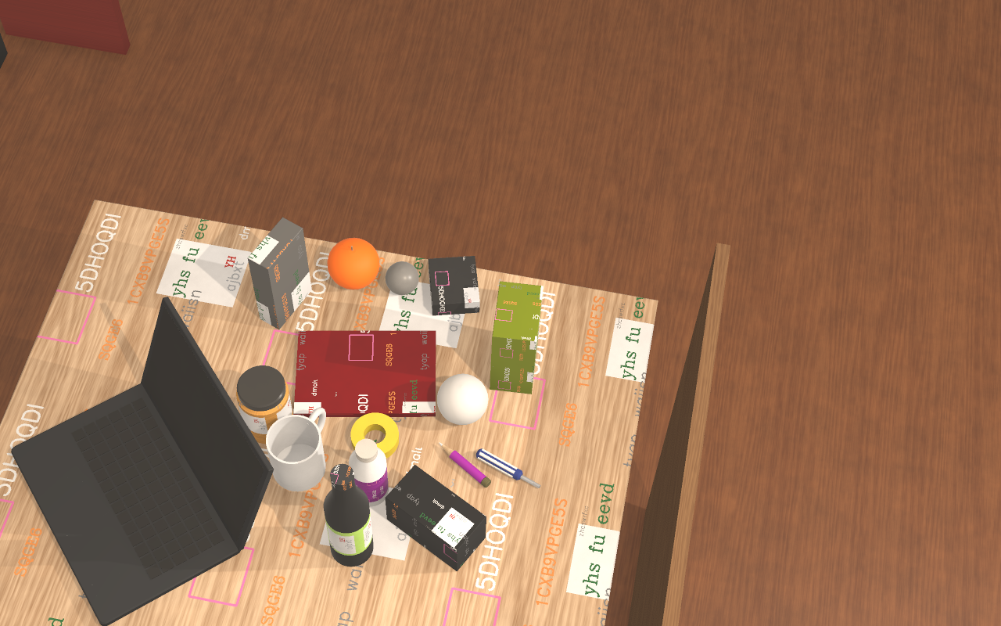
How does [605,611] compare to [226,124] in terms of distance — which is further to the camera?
[226,124]

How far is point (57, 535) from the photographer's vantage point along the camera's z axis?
2.081 meters

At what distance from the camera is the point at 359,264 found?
2.265 meters

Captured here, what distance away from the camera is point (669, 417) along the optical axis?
3.100 meters

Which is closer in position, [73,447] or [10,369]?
[73,447]

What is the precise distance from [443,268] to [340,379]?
0.238m

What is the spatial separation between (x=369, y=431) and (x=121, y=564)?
393mm

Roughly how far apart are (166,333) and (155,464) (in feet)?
0.636

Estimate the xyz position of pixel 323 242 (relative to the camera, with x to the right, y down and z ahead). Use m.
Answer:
(-0.279, -0.110, 2.366)

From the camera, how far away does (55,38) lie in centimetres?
356.7

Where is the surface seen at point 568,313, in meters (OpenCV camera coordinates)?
(0.105, 0.001, 2.310)

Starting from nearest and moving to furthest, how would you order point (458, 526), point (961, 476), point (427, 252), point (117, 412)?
point (458, 526)
point (117, 412)
point (961, 476)
point (427, 252)

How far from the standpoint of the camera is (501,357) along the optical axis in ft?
7.060

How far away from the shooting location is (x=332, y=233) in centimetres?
331.8

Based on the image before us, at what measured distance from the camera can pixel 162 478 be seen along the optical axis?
213.0cm

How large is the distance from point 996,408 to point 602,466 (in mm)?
1307

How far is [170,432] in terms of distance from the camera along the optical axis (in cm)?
216.9
